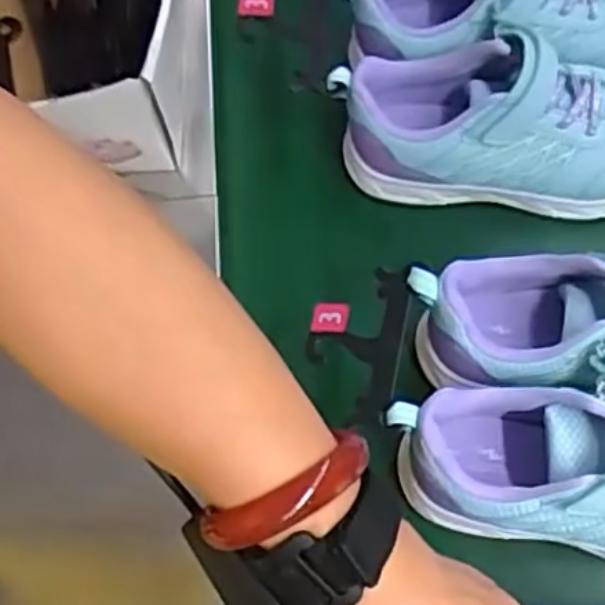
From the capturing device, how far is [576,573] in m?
0.466

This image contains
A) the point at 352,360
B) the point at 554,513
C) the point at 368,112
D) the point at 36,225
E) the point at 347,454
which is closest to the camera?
the point at 36,225

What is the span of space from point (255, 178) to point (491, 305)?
0.230 m

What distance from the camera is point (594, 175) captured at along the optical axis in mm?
532

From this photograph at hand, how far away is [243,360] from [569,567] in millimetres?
287

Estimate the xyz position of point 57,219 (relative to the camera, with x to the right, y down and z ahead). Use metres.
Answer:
(-0.074, -0.024, 0.268)

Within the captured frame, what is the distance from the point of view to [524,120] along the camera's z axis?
20.41 inches

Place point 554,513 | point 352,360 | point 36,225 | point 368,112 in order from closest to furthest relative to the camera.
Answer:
point 36,225, point 554,513, point 352,360, point 368,112

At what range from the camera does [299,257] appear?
0.695 m

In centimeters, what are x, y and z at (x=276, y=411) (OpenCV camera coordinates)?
(-0.9, 3.9, 29.5)

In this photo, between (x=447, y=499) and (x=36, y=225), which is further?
(x=447, y=499)

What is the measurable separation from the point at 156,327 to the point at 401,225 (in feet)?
1.253

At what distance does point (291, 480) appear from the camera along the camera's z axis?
295 millimetres

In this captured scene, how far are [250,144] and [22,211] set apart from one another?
1.275ft

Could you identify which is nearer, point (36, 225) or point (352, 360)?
point (36, 225)

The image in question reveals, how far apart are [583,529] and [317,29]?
1.201 ft

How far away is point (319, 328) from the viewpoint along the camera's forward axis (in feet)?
1.609

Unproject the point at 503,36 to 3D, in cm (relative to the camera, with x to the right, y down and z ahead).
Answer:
(12.5, -16.2, 52.5)

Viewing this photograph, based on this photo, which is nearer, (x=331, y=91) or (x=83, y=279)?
(x=83, y=279)

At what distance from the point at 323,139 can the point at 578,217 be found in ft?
0.612

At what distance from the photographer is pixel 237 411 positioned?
28.8 cm

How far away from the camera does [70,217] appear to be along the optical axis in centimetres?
27.1

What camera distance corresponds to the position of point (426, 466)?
438 mm
